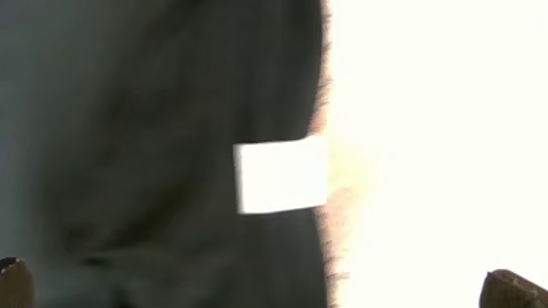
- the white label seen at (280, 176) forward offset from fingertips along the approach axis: 4.1 inches
